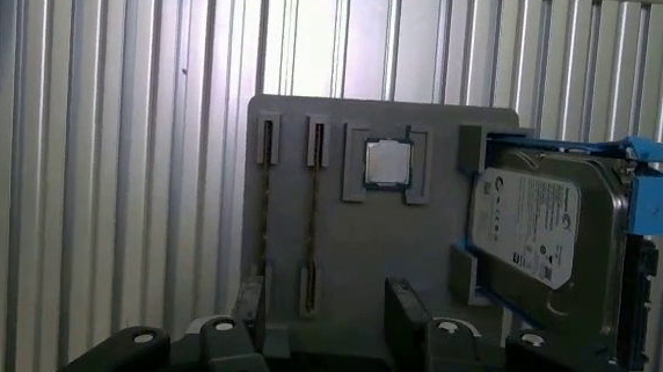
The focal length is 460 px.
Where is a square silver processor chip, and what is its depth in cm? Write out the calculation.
Location: (388, 154)
Edge pixels: (388, 139), (388, 187)
Size in pixels = 187 - 139 = 48 px
Actual size ~ 3.5 cm
Distance = focal length * actual size / size in pixels = 460 * 3.5 / 48 = 33.5 cm
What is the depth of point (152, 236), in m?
0.350
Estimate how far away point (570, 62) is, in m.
0.357
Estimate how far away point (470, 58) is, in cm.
35.2
